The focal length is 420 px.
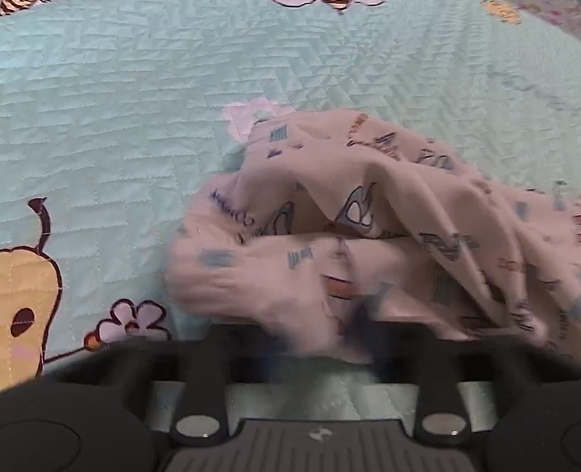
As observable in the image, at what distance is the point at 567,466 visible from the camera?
0.147 ft

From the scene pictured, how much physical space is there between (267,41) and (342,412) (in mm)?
294

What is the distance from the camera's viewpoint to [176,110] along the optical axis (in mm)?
254

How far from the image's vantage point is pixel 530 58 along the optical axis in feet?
1.489

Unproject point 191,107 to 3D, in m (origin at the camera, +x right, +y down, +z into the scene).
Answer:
(-0.065, -0.083, 0.257)

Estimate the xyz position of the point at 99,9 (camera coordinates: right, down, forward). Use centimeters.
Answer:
(-17.6, -19.8, 30.6)

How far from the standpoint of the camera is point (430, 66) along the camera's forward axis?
35.9 cm

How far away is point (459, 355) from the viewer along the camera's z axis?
0.084 m

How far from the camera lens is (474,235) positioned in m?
0.160

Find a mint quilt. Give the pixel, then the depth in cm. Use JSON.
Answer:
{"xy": [113, 92], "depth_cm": 25.4}

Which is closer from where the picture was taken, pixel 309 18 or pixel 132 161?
pixel 132 161

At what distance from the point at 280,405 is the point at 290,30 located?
31.7 centimetres

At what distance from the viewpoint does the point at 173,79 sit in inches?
10.80

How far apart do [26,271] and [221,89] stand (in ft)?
0.584

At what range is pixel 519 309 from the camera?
15.6 cm

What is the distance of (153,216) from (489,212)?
155 millimetres

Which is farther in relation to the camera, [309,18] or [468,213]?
[309,18]

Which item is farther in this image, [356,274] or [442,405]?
[356,274]
